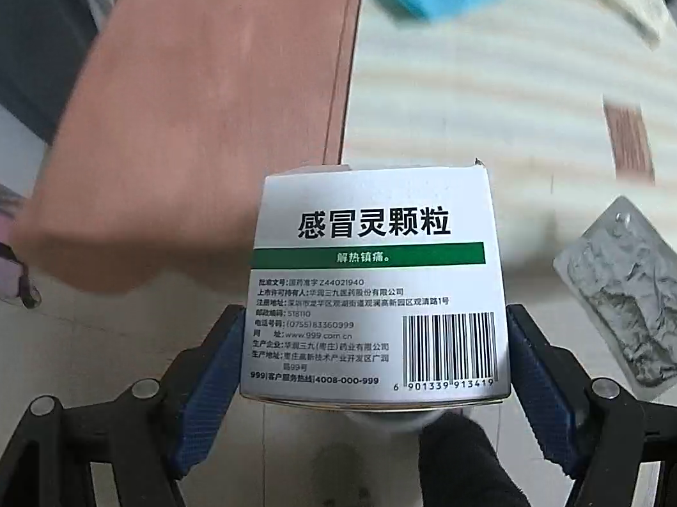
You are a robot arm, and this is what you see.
How far away does the brown cloth sit from the point where this was shot, in cm? A rough figure will do. Return JSON.
Answer:
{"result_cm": 30}
gripper aperture needed for the cardboard box at (376,304), in cm? A rough figure will do. Return JSON.
Answer:
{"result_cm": 7}
Estimate how far the brown cloth at (212,82) lies from the cardboard box at (376,304) in the physical scene. Give it in cm. A rough figure will do. Return JSON.
Answer:
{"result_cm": 27}
